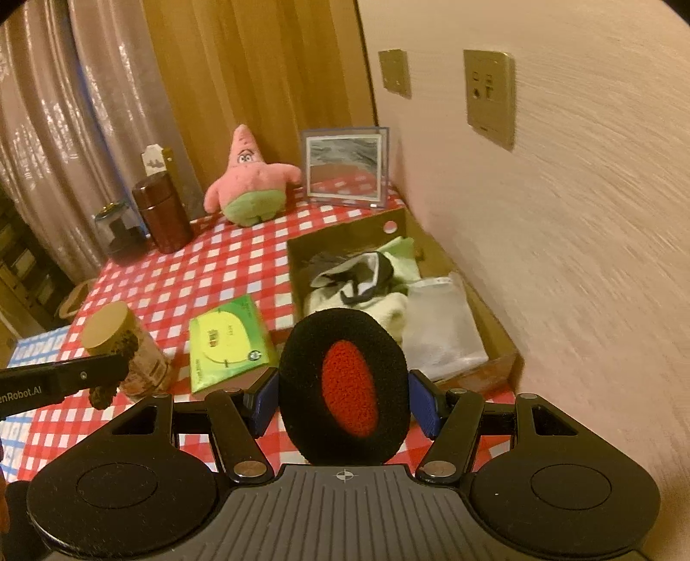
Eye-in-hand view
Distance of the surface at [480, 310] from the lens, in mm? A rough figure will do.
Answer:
360 millimeters
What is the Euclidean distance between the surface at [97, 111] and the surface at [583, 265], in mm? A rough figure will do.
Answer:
2056 millimeters
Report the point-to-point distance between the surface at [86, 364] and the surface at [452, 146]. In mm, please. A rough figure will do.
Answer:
440 millimeters
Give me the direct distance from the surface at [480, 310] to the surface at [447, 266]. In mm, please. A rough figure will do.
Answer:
89 millimeters
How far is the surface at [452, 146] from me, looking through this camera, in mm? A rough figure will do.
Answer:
369 millimeters
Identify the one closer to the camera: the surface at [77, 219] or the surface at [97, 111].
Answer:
the surface at [97, 111]
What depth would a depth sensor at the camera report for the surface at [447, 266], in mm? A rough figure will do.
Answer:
425 millimeters
